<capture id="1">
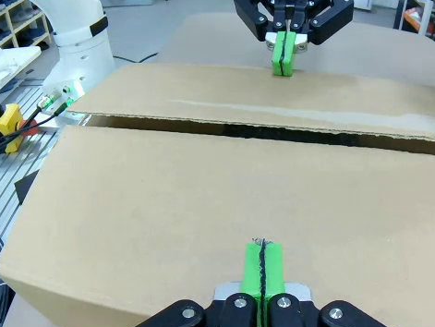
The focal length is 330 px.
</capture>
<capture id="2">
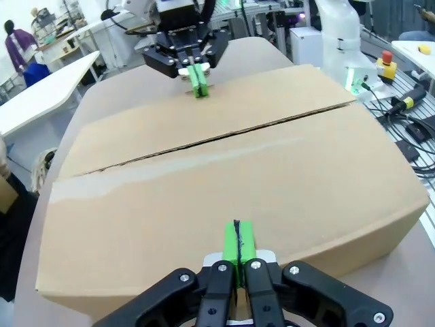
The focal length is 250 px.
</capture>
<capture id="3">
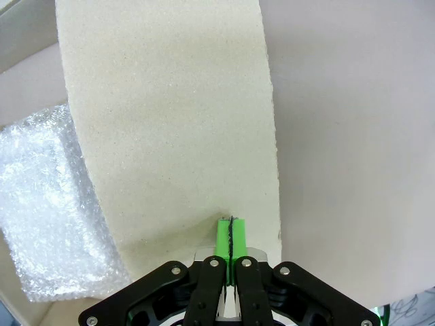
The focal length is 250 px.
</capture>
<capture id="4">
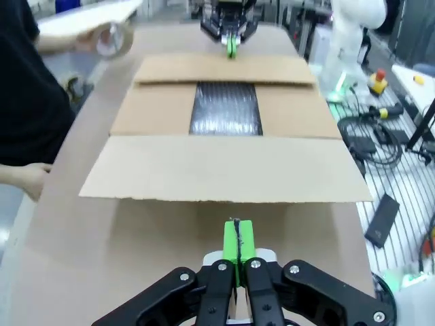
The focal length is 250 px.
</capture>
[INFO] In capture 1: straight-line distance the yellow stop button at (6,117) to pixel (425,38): 0.959 m
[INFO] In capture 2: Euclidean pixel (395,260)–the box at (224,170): 0.221 m
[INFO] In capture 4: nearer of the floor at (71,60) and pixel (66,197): pixel (66,197)
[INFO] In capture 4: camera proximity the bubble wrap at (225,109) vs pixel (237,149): pixel (237,149)
